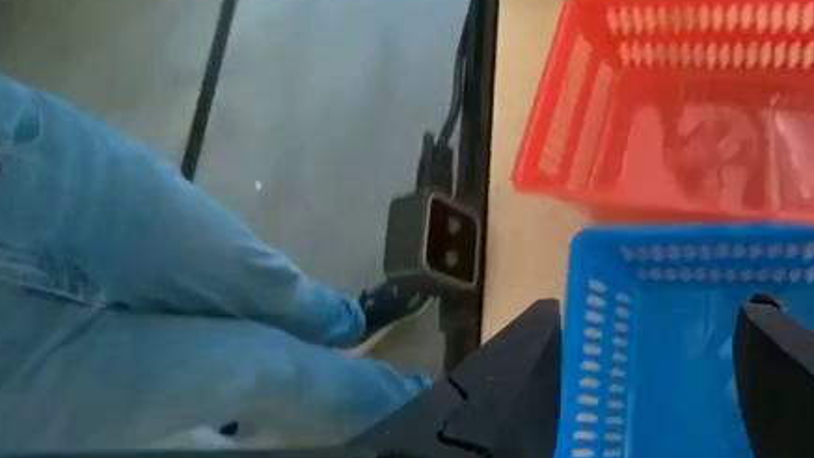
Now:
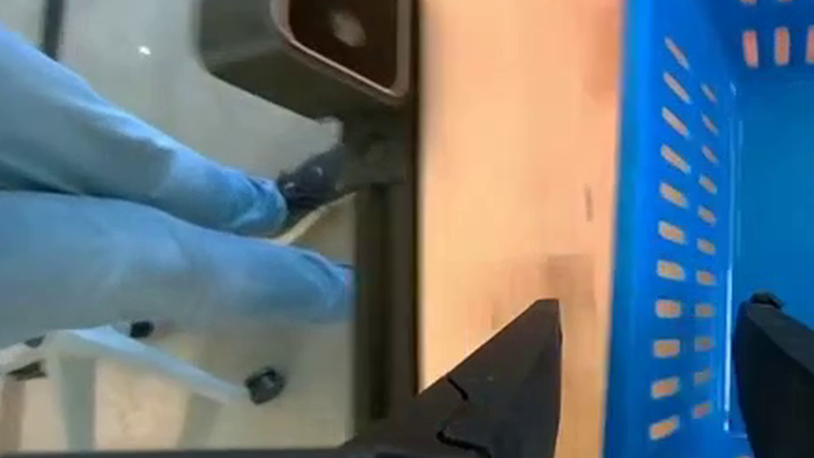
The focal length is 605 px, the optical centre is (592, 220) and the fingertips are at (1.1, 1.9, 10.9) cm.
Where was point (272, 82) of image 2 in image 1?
[415, 283]
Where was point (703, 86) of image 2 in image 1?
[617, 294]
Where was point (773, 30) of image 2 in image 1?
[655, 269]
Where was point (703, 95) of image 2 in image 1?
[614, 299]
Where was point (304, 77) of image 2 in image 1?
[431, 283]
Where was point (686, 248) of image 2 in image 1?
[601, 373]
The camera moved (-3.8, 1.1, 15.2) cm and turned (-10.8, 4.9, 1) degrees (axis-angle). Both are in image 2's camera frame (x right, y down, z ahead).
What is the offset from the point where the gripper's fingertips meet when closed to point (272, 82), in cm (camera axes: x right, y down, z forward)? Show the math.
Same point in image 1: (415, 283)
Lens distortion: small
Corrected for the turn = (415, 283) rotated by (10.8, -4.9, -1) degrees = (358, 172)
Shift in y = 172 - 82 = 90 px
Pixels from centre = 172 - 220 = -48 px
Depth = (focal length * move down - pixels from centre * move ahead) / shift = (605 * 1.1 - (-48) * 15.2) / 90 = (665.5 - (-729.6)) / 90 = 1395.1 / 90 = 15.5 cm
Right of the camera = (x - centre x) * depth / focal length = (272 - 592) * 15.5 / 605 = -8.2 cm
Down from the camera = (y - centre y) * depth / focal length = (82 - 220) * 15.5 / 605 = -3.5 cm
From the fingertips = (right, down, depth) - fingertips = (-8.2, -3.5, 15.5) - (1.1, 1.9, 10.9) = (-9.3, -5.4, 4.6) cm
Would the fingertips close on that exact spot? no
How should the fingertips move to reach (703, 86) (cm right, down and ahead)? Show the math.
Same point in image 1: (617, 294)
Lens distortion: small
Corrected for the turn = (617, 294) rotated by (10.8, -4.9, -1) degrees = (565, 179)
Shift in x = 565 - 703 = -138 px
Pixels from centre = 565 - 592 = -27 px
Depth = (focal length * move right - pixels from centre * move ahead) / shift = (605 * (-3.8) - (-27) * 15.2) / (-138) = (-2299 - (-410.4)) / (-138) = -1888.6 / (-138) = 13.7 cm
Right of the camera = (x - centre x) * depth / focal length = (703 - 592) * 13.7 / 605 = 2.5 cm
Down from the camera = (y - centre y) * depth / focal length = (86 - 220) * 13.7 / 605 = -3.0 cm
From the fingertips = (right, down, depth) - fingertips = (2.5, -3.0, 13.7) - (1.1, 1.9, 10.9) = (1.4, -4.9, 2.8) cm
Would the fingertips close on that exact spot? no
